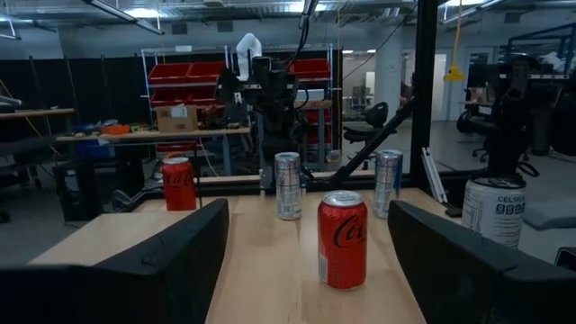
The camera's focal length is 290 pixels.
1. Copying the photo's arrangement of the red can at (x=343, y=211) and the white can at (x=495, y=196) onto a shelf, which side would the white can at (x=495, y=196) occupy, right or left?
right
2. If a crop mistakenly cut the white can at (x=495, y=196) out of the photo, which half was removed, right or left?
right
